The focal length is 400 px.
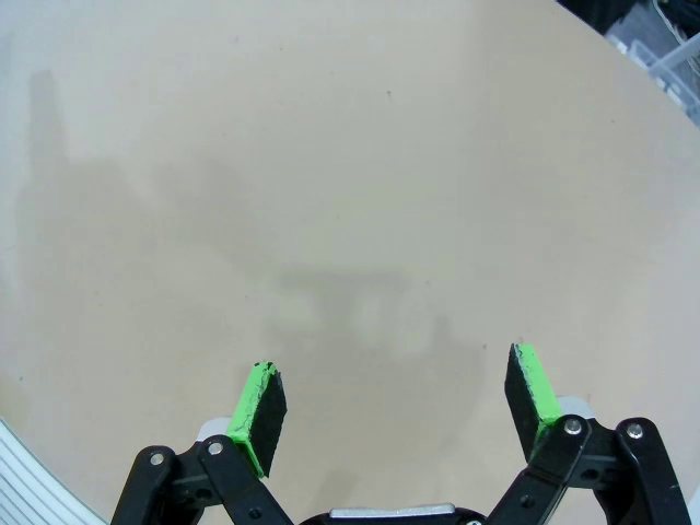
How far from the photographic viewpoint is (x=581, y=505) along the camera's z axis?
0.226m

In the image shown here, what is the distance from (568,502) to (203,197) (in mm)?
351

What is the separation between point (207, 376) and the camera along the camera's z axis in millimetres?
252

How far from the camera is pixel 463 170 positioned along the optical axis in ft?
0.885

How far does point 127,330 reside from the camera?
259mm

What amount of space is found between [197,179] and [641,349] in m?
0.363

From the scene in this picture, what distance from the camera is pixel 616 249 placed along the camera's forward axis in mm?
259

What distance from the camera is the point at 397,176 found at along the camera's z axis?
270mm

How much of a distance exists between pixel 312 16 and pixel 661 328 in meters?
0.392

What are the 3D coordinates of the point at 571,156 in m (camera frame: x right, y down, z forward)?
(0.179, -0.092, 0.271)

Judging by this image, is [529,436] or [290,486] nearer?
[529,436]

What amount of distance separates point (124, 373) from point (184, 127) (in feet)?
0.632

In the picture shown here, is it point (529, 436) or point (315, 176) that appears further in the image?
point (315, 176)

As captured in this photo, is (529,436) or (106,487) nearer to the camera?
(529,436)

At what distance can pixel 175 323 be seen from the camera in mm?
259

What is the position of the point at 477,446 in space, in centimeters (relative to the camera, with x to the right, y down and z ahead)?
(8.9, 11.5, 24.0)

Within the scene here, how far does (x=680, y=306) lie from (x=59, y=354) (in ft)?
1.678

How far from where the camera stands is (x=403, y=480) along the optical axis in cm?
23.8

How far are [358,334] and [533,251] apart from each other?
13.6 cm

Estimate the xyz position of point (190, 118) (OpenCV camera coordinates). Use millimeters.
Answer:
(-121, -123, 284)

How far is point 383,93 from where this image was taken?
28.1 cm
